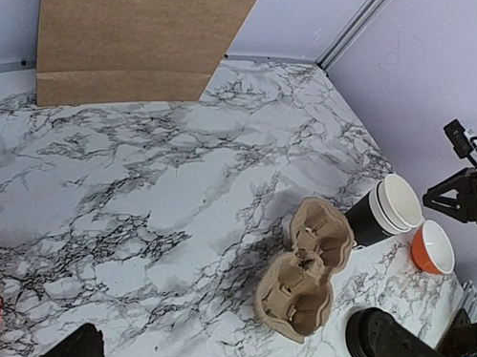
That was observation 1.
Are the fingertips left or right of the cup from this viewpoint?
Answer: left
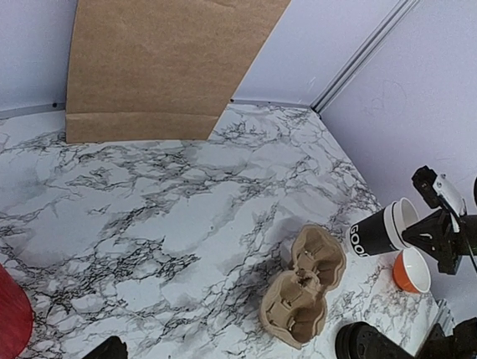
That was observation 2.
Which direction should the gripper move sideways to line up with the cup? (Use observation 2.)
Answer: right
